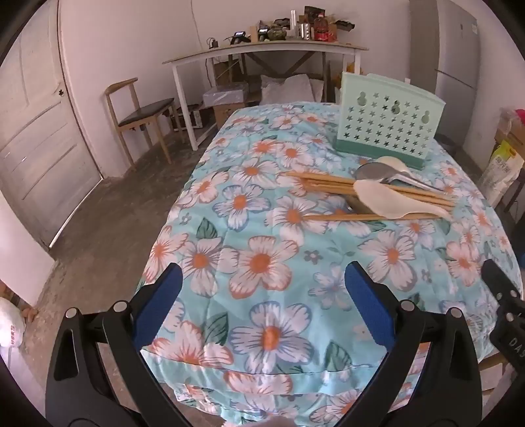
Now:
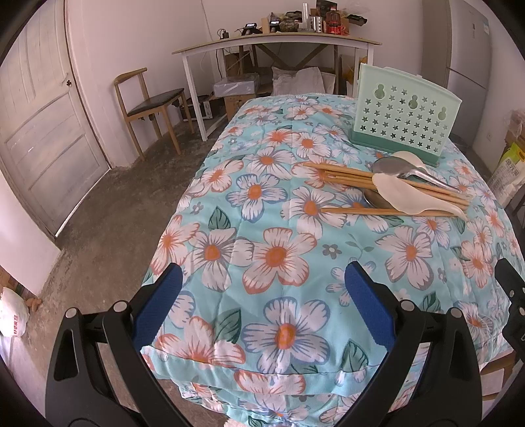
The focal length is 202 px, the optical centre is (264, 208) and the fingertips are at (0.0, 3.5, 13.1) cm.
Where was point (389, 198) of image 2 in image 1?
[371, 204]
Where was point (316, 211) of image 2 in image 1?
[298, 218]
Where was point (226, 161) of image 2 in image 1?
[213, 173]
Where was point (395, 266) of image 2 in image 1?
[377, 269]
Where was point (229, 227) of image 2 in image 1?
[216, 236]
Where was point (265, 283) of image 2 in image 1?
[250, 288]
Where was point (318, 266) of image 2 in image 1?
[300, 272]
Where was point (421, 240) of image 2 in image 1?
[404, 243]
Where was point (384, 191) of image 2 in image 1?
[365, 197]
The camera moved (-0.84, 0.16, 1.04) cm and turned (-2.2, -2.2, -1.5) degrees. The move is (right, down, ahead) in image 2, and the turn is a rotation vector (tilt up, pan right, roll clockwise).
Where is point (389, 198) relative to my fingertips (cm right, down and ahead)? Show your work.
Match in image 1: (371, 204)
Lens distortion: too large to triangulate
Depth ≈ 19.1 cm
Right of the camera ≈ 13.8 cm
Down from the camera ≈ -1.1 cm
From the fingertips = (right, down, depth) - fingertips = (13.8, -1.1, 19.1) - (0.0, 3.5, 13.1) = (13.8, -4.6, 6.0) cm
Would closing now pinch that exact spot? no
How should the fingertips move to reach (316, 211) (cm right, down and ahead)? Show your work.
Match in image 1: (298, 218)
Lens distortion: small
Corrected for the turn = (298, 218) rotated by (2.2, 2.2, 1.5) degrees = (306, 211)
Disparity in x = 306 - 316 = -10 px
Pixels from centre = 306 - 264 = 42 px
Depth = (focal length * move right - pixels from centre * move ahead) / disparity = (202 * (-0.84) - 42 * 1.04) / (-10) = (-169.68 - 43.68) / (-10) = -213.36 / (-10) = 21.3 cm
Right of the camera ≈ 5.7 cm
Down from the camera ≈ 0.2 cm
From the fingertips = (right, down, depth) - fingertips = (5.7, 0.2, 21.3) - (0.0, 3.5, 13.1) = (5.7, -3.3, 8.2) cm
Would closing now pinch that exact spot? no
